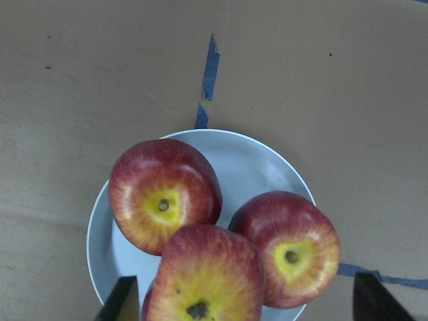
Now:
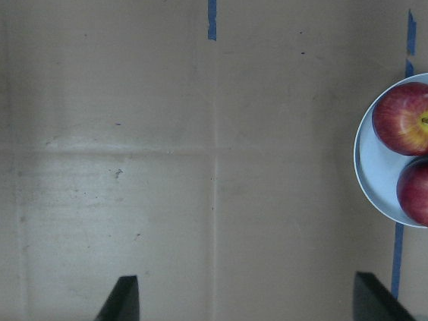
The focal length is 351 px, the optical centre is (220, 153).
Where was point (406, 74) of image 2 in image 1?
[196, 126]
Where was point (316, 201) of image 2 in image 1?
[40, 289]
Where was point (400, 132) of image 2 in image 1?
[118, 216]
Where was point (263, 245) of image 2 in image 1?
out of view
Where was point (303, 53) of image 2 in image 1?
[49, 67]
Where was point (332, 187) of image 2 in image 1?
[67, 272]
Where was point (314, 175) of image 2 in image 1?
[42, 251]
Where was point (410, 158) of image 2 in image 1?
hidden
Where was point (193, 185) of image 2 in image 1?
out of view
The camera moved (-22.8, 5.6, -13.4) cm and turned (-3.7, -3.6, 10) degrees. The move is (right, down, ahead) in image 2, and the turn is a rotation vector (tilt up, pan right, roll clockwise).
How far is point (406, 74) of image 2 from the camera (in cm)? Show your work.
In image 1: (196, 126)
Lens distortion: small
Without the rotation = (196, 126) rotated by (3.7, 3.6, -10) degrees = (212, 106)
Disparity in x = 212 − 406 = -194 px
Pixels from centre = 212 − 220 = -8 px
Depth = (focal length × move right − pixels from centre × move ahead) / disparity = (351 × (-22.8) − (-8) × (-13.4)) / (-194) = (-8002.8 − 107.2) / (-194) = -8110 / (-194) = 41.8 cm
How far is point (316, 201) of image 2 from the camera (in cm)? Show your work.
In image 1: (40, 289)
Lens distortion: small
Without the rotation = (40, 289) rotated by (3.7, 3.6, -10) degrees = (94, 286)
Disparity in x = 94 − 316 = -222 px
Pixels from centre = 94 − 220 = -126 px
Depth = (focal length × move right − pixels from centre × move ahead) / disparity = (351 × (-22.8) − (-126) × (-13.4)) / (-222) = (-8002.8 − 1688.4) / (-222) = -9691.2 / (-222) = 43.7 cm
